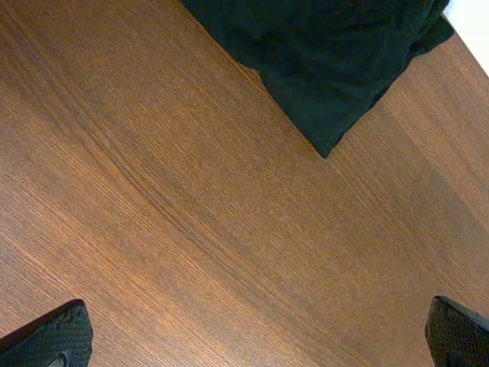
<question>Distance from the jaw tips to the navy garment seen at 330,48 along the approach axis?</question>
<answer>About 30.6 cm, forward only.</answer>
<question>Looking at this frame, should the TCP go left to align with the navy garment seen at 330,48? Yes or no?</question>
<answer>No.</answer>
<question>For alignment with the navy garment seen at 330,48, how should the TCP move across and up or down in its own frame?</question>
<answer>You'd move 6.9 cm to the right and 5.0 cm up.</answer>
